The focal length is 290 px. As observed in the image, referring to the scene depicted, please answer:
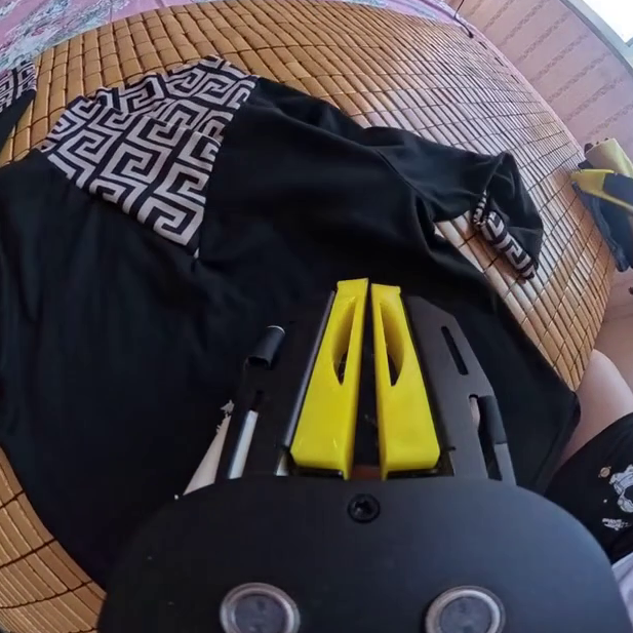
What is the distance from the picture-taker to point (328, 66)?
0.289 m

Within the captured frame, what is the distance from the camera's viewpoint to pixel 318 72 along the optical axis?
279 millimetres

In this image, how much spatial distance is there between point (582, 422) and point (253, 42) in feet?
2.221

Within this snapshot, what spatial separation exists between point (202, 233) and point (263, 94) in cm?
16.6

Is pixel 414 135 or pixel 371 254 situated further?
pixel 414 135

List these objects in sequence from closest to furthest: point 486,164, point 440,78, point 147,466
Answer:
point 147,466 → point 486,164 → point 440,78

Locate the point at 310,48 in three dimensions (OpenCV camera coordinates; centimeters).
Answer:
(-2.8, -35.8, 29.0)

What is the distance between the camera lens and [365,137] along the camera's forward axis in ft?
0.848

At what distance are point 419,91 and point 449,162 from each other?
0.156 metres

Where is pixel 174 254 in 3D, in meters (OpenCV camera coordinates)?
(-0.101, -0.040, 0.191)

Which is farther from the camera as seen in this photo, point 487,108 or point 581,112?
point 581,112

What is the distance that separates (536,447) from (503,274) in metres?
0.195

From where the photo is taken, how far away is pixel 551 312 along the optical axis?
0.291 m

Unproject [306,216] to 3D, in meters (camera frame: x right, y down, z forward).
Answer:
(-0.010, -0.078, 0.223)

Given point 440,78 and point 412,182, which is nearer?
point 412,182

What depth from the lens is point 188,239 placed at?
19.5cm

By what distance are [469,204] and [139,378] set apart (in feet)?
1.113

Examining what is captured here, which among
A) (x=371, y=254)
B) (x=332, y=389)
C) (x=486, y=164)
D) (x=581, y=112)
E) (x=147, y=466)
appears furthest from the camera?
(x=581, y=112)

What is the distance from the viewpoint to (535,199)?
346 millimetres

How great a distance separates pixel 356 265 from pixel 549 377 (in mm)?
249

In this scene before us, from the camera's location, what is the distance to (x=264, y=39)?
0.897 ft

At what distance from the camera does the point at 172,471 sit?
161 mm

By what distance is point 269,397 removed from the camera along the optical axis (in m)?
0.079
